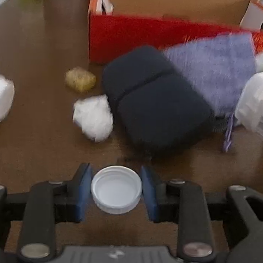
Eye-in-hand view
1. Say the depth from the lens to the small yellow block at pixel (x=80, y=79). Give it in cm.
31.0 centimeters.
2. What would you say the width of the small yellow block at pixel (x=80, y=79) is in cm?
3.7 centimeters.
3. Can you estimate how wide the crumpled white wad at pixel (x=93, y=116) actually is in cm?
3.4 centimeters.
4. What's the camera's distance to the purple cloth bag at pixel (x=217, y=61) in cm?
27.0 centimeters.
